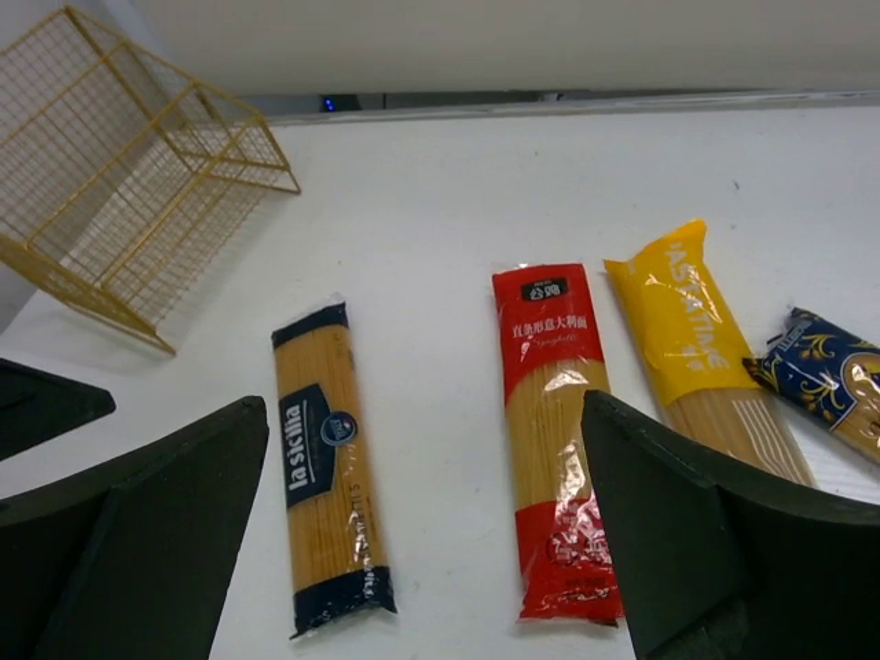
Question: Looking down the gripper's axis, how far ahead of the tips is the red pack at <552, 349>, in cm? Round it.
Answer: Roughly 19 cm.

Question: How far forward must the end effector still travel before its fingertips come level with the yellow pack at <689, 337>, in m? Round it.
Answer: I'd say 0.18 m.

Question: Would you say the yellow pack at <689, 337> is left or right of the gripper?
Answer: Going by the photo, right.

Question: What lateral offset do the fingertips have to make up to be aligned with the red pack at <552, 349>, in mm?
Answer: I'd say 94 mm to the right.

